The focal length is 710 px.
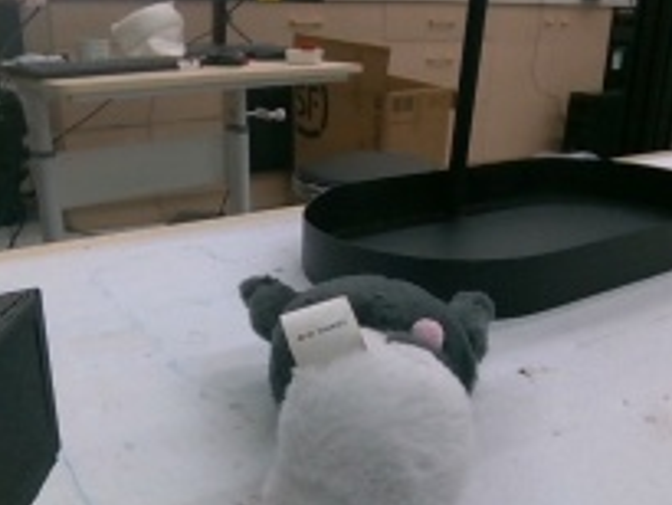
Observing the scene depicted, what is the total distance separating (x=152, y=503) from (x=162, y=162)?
1956 mm

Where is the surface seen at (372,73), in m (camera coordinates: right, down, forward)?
(0.116, -0.581, 2.351)

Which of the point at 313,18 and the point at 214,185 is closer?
the point at 214,185

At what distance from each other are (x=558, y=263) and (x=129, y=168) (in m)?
1.827

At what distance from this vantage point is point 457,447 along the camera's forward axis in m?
0.168

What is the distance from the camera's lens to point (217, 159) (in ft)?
7.253

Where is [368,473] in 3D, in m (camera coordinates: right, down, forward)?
(0.007, 0.050, 0.160)

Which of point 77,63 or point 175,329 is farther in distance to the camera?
point 77,63

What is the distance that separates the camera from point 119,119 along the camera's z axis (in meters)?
2.092

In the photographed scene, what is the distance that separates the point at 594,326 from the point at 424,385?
0.190 m

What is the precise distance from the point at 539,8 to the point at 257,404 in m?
3.361

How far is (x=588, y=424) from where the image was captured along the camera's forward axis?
0.250 metres

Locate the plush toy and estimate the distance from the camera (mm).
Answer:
[372, 414], 161 mm

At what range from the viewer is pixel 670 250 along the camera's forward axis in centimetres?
39.4

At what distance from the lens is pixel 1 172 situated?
2519 mm

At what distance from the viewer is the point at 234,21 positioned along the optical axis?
228.6 centimetres

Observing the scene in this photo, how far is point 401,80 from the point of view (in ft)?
7.763

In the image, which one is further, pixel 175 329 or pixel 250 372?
pixel 175 329
